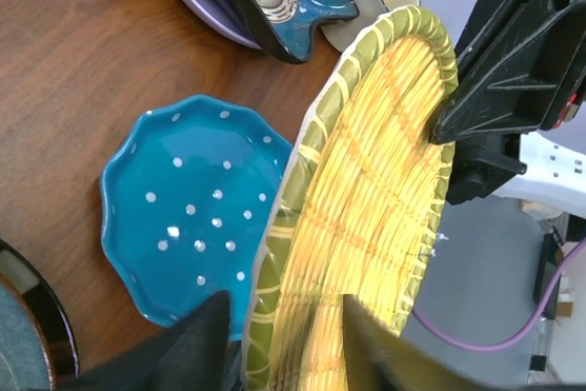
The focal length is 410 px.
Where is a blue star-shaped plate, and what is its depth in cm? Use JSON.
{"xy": [281, 6], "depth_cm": 38.9}
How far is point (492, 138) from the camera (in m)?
0.40
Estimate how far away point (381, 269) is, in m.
0.21
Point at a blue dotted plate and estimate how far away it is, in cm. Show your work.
Pixel: (189, 186)
Opposite edges: (153, 322), (213, 98)
Apparent size = √((213 - 153)² + (322 - 98)²) = 232 px
Actual size ≈ 17.9 cm
Depth = focal length · actual size / apparent size = 410 · 17.9 / 232 = 31.6 cm
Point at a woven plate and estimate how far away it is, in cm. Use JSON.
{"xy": [356, 219], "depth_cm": 16.9}
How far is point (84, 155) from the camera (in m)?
0.28
